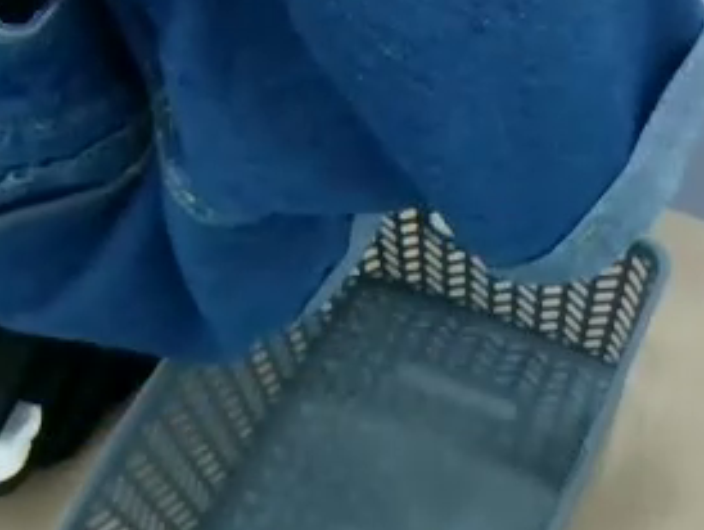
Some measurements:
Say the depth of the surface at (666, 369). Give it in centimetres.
approx. 58.8 centimetres
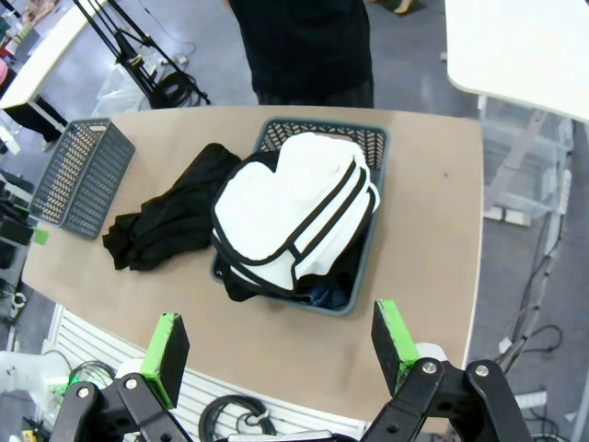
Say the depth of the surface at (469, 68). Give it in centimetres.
approx. 66.1 centimetres
